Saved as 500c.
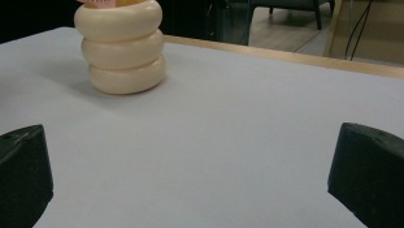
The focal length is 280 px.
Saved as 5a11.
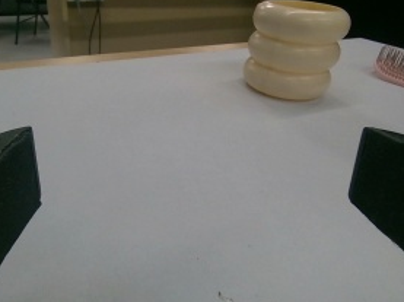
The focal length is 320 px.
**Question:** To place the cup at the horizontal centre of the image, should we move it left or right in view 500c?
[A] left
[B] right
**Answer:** B

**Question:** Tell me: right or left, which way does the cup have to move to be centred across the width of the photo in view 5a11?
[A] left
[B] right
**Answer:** A

